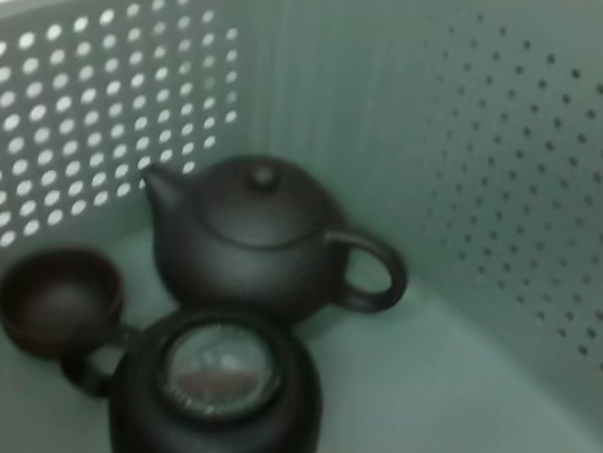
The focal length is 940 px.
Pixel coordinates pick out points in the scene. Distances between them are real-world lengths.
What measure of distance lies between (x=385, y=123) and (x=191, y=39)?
3.36 inches

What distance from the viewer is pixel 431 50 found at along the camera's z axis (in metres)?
0.35

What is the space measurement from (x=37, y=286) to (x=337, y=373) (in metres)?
0.12

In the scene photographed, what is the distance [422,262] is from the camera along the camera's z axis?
40.5 cm

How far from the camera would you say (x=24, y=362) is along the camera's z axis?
369 mm

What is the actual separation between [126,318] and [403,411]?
0.12 metres

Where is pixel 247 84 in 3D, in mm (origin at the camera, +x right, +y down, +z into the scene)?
(-23, -61, 399)

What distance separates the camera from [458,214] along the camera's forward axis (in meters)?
0.38

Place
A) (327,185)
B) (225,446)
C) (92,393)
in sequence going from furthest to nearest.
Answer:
(327,185)
(92,393)
(225,446)

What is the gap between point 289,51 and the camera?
0.39 m

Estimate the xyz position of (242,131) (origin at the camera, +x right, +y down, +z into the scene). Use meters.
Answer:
(-0.026, -0.042, 0.416)

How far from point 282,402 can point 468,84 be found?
0.13 metres

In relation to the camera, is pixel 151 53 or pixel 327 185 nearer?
pixel 151 53

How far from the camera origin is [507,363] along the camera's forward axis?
38.3 centimetres

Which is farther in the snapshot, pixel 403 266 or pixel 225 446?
pixel 403 266

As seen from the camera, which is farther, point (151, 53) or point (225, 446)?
point (151, 53)

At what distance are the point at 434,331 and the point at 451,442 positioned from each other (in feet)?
0.17

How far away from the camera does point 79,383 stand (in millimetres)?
357

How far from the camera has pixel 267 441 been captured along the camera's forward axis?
309 millimetres

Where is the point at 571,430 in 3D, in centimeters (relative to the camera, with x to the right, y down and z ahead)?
(10.4, 7.9, 36.5)

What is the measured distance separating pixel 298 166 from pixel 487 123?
0.310 ft

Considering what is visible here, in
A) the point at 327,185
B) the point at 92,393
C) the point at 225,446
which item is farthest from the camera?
the point at 327,185

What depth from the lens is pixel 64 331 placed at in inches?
14.63
